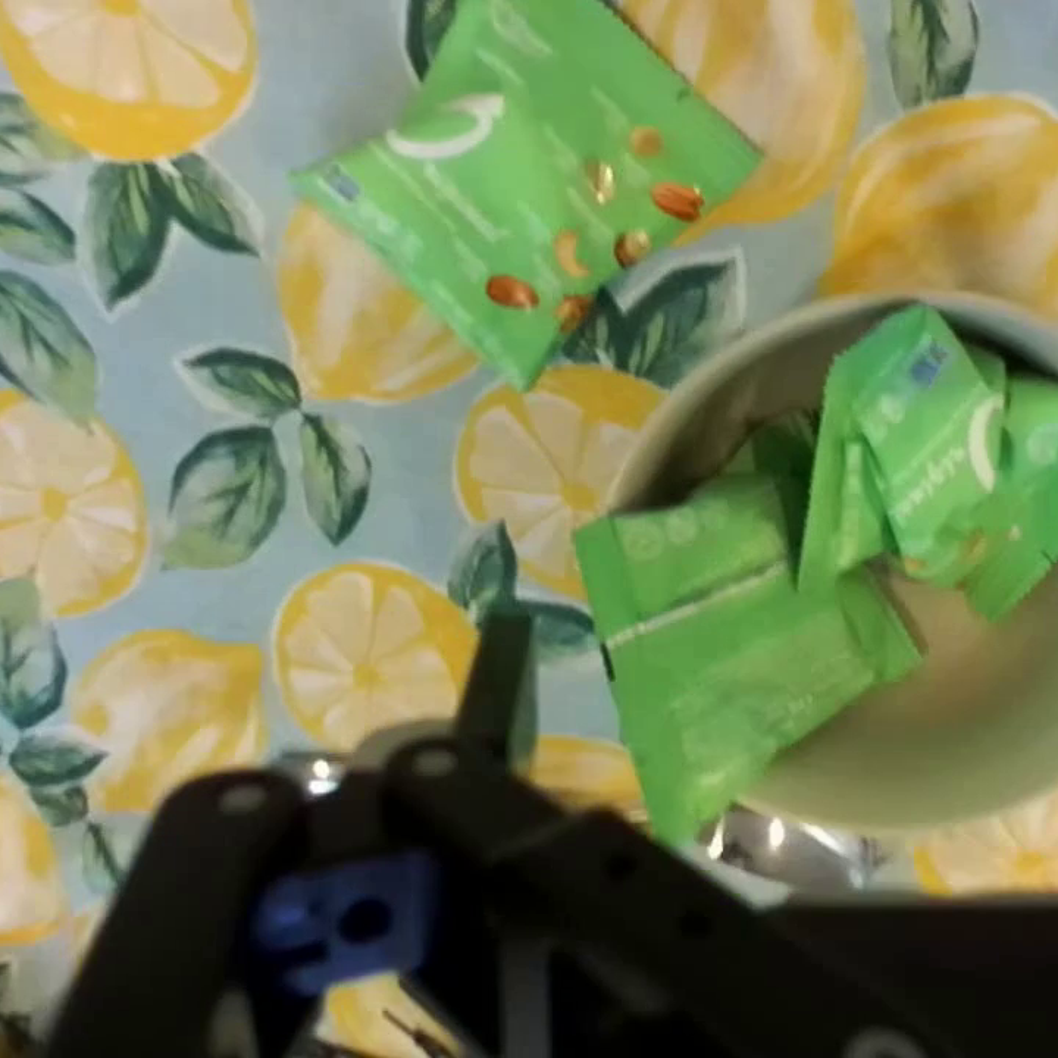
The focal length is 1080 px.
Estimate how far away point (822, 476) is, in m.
0.264
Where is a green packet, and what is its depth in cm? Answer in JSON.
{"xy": [560, 156], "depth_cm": 28.4}
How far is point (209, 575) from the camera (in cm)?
35.6
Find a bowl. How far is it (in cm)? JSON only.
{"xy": [958, 739], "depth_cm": 29.8}
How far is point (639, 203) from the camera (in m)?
0.292
